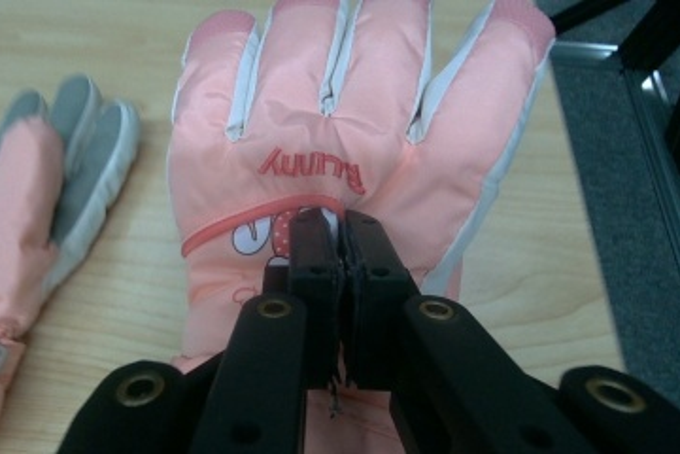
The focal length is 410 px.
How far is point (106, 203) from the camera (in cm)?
22.5
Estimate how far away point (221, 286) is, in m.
0.12
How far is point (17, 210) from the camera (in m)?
0.18
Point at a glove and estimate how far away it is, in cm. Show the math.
Position in the image: (320, 123)
Opposite edges: (170, 185), (497, 185)
Span in the image = 497 - 170 = 327 px
True span ~ 10.8 cm
Distance = focal length * true span / span in the image = 410 * 10.8 / 327 = 13.5 cm
